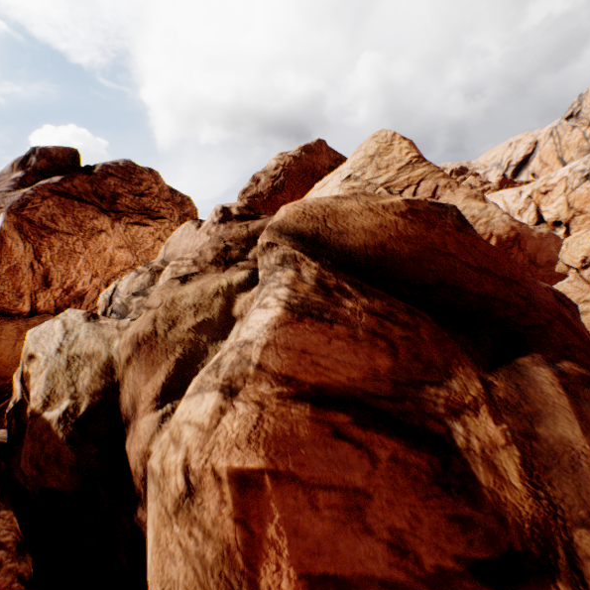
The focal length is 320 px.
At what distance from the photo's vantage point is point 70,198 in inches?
989

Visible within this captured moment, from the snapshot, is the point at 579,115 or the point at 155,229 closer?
the point at 155,229

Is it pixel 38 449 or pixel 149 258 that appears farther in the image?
pixel 149 258

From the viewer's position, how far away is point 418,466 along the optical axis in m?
4.04

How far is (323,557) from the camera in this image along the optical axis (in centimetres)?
274

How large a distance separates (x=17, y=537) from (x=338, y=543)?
20.6 feet

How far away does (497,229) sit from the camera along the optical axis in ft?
95.4

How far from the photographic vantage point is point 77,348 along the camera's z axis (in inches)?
296

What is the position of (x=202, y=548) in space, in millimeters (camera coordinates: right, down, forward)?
(-821, 2268, 2804)

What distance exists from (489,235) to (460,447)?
30288 millimetres

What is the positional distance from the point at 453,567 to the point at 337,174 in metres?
41.7

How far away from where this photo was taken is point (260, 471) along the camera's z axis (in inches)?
114

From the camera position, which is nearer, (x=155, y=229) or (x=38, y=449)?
(x=38, y=449)

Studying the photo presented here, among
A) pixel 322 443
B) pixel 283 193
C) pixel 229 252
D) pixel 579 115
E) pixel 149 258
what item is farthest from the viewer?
pixel 579 115

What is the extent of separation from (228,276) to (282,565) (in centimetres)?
609

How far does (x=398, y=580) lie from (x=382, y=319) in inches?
135

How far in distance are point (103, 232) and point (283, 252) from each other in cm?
2447

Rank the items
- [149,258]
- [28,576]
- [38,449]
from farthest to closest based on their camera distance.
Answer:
1. [149,258]
2. [38,449]
3. [28,576]

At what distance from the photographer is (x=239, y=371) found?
3.96 m

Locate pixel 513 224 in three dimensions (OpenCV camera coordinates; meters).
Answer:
(20.06, -6.45, 29.02)

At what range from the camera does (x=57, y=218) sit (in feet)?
77.3

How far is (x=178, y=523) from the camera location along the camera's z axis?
3022 millimetres

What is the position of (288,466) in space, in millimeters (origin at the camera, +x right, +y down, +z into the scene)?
(-64, 1653, 3027)
